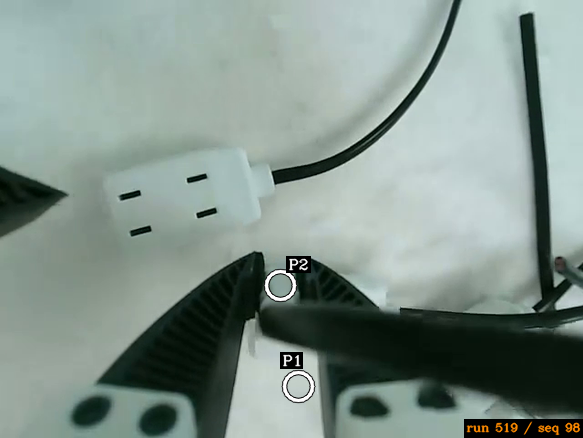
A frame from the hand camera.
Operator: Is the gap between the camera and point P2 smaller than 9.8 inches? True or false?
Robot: True
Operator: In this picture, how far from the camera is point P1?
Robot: Point P1 sits about 6.3 inches away.
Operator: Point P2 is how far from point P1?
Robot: Straight line: 2.3 inches.
